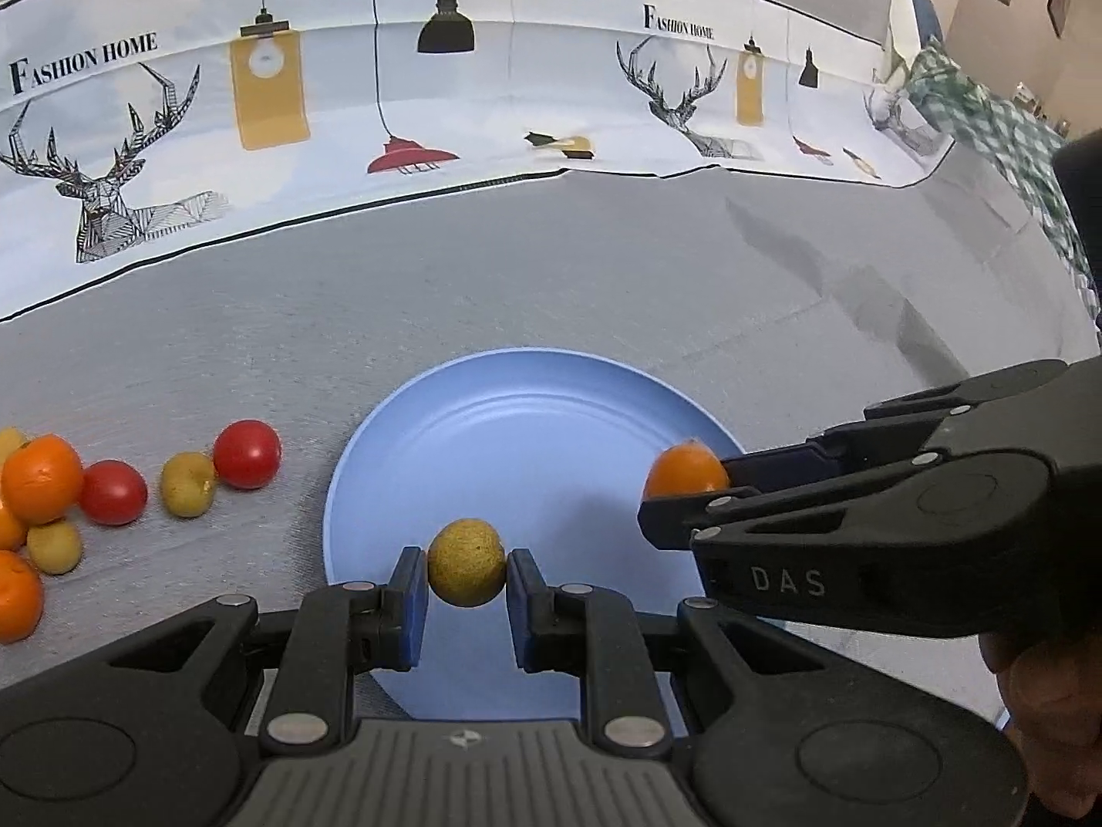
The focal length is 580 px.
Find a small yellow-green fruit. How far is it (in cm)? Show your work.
Position in the image: (466, 562)
Opposite edges: (466, 518), (466, 608)
Apparent size = 608 - 518 = 90 px
Physical size ≈ 2.4 cm
Distance = focal length × physical size / apparent size = 580 × 2.4 / 90 = 15.5 cm
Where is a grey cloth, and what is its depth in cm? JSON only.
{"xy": [563, 294], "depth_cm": 35.7}
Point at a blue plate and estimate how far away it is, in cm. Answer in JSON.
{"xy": [524, 440], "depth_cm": 27.2}
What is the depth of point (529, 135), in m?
0.500
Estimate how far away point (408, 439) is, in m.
0.256
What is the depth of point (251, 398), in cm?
27.7
